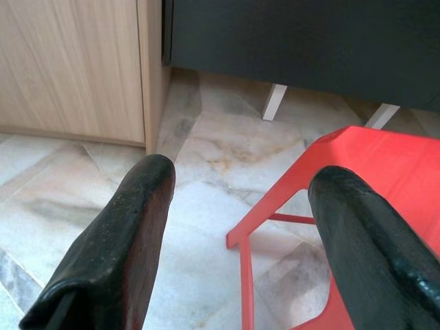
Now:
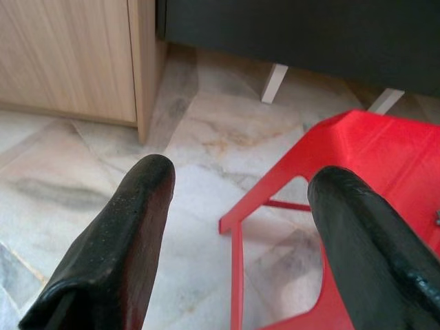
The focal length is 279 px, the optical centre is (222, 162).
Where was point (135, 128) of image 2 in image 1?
[144, 148]
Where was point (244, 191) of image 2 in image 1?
[249, 207]
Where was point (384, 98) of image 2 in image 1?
[380, 114]
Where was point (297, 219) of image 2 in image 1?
[303, 232]
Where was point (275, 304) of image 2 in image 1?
[285, 317]
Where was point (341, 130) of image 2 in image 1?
[340, 144]
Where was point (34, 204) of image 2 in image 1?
[47, 224]
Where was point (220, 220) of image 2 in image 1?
[227, 235]
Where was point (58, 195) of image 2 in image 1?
[70, 214]
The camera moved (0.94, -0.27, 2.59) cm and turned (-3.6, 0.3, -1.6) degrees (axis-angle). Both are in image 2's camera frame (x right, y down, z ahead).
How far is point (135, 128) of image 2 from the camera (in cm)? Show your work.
In image 1: (144, 148)
Lens distortion: small
Without the rotation = (144, 148) rotated by (3.6, -0.3, 1.6) degrees = (143, 128)
Parallax in x = 143 - 135 = 8 px, too small to triangulate
Depth by eye ≈ 78.5 cm
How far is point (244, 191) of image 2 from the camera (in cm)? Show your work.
In image 1: (249, 207)
Lens distortion: small
Without the rotation = (249, 207) rotated by (3.6, -0.3, 1.6) degrees = (246, 190)
Parallax in x = 246 - 244 = 2 px, too small to triangulate
Depth by eye ≈ 75.1 cm
